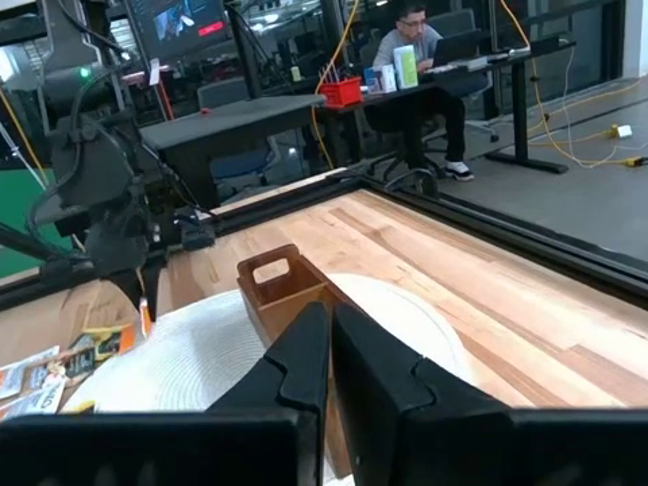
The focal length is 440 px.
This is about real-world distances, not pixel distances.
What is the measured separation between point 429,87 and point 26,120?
10.002 ft

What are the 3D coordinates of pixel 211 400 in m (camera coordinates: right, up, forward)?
(-0.098, -0.136, 0.371)

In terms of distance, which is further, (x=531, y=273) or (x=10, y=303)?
(x=10, y=303)

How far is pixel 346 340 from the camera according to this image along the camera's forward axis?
0.277 feet

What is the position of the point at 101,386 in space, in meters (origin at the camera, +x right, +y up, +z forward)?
(-0.223, -0.144, 0.420)

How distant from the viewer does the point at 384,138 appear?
11.670ft

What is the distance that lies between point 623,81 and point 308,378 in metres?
6.213

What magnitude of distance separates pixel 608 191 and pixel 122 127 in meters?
3.042

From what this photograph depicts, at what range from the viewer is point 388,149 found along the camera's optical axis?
3.585 meters

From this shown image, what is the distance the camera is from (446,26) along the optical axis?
2942 mm

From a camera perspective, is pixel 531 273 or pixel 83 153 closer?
pixel 83 153

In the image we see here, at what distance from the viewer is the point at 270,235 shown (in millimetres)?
719

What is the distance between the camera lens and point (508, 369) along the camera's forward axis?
13.46 inches

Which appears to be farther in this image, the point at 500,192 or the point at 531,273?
the point at 500,192

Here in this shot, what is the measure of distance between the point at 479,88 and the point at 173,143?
2.585 meters

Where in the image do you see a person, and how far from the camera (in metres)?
(417,39), 2.834 metres

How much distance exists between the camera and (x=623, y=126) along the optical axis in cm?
368.7

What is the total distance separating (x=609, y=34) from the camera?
4.858 metres
